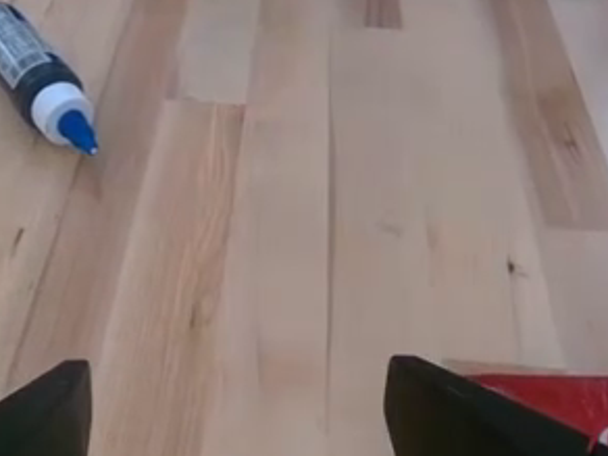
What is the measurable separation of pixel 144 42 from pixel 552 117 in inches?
9.05

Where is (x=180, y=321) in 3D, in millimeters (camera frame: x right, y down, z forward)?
(-51, 38, 270)

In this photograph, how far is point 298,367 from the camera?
0.262 m

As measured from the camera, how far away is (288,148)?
347 millimetres

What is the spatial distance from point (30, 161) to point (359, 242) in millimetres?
166

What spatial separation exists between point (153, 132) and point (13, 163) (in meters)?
0.073

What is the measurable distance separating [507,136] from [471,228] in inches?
2.78

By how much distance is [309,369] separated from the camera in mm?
262

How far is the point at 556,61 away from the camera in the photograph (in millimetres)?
416

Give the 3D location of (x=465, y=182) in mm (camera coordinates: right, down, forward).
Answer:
(75, -21, 342)

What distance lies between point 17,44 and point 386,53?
20.7 cm

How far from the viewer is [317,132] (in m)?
0.358

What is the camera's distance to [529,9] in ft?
1.490

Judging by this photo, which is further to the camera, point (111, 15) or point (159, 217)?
point (111, 15)

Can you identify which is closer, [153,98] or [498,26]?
[153,98]

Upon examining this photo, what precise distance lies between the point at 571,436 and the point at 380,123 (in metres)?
0.296

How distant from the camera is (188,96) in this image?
36.9cm

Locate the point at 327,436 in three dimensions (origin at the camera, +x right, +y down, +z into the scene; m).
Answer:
(0.008, 0.075, 0.245)

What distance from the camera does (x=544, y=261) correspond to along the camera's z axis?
1.025ft

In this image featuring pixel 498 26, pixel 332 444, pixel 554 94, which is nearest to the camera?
pixel 332 444

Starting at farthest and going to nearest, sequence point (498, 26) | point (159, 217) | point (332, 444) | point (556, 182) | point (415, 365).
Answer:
1. point (498, 26)
2. point (556, 182)
3. point (159, 217)
4. point (332, 444)
5. point (415, 365)

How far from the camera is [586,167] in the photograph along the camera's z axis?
356 mm

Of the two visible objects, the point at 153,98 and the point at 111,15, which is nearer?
the point at 153,98
